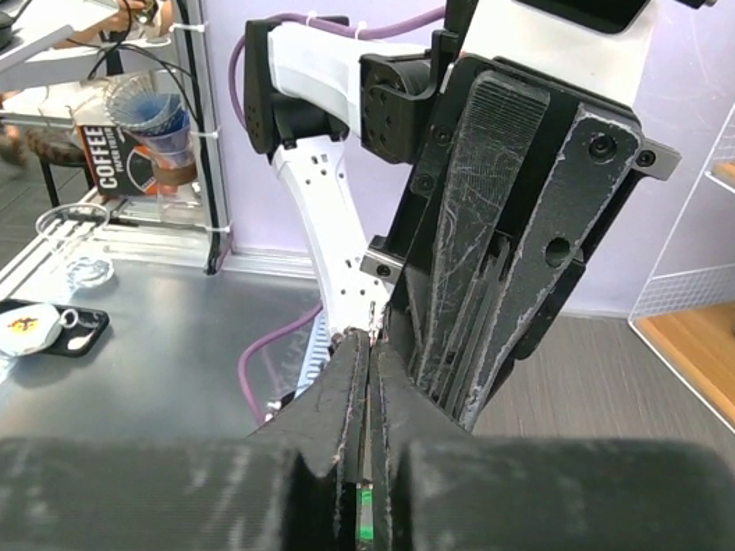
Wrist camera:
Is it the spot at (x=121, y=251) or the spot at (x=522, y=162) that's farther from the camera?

The spot at (x=121, y=251)

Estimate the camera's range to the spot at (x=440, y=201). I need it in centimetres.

Around 18.5 cm

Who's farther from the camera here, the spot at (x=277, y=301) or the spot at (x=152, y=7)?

The spot at (x=277, y=301)

